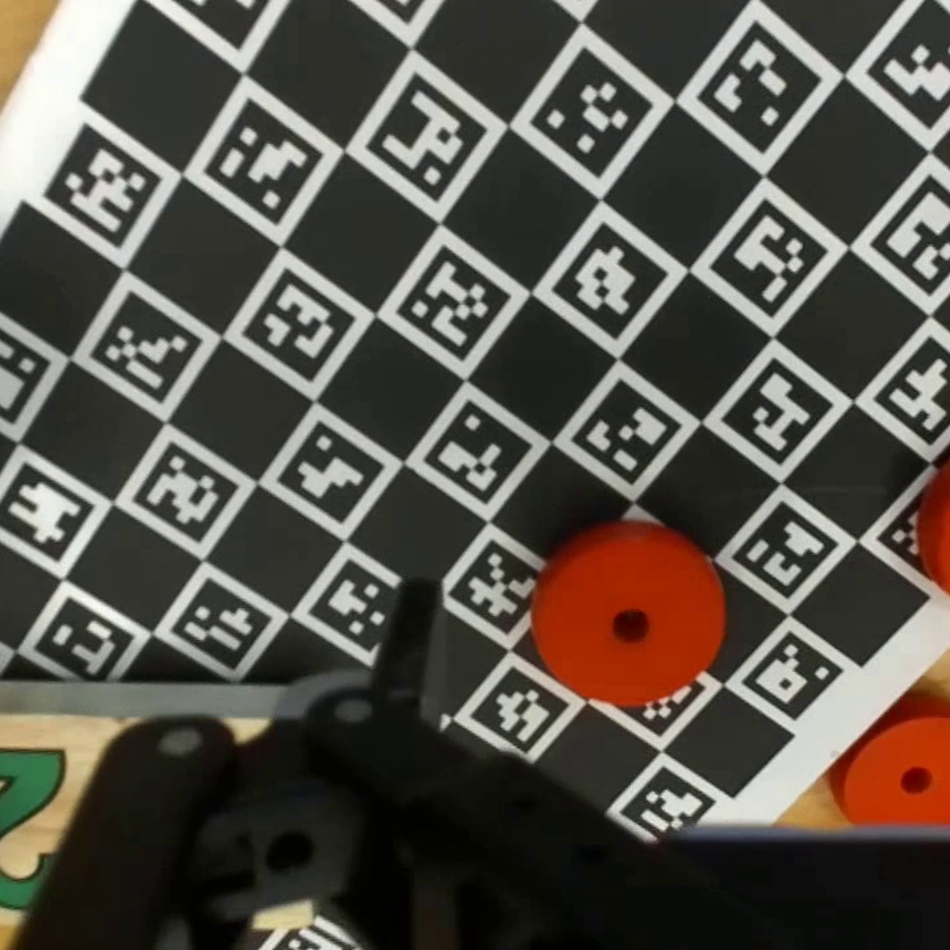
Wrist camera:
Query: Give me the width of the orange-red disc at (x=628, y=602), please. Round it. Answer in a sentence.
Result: The estimated width of the orange-red disc at (x=628, y=602) is 4 cm.
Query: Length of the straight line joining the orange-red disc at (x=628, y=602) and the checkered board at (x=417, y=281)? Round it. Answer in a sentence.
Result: The distance from the orange-red disc at (x=628, y=602) to the checkered board at (x=417, y=281) is 7 cm.
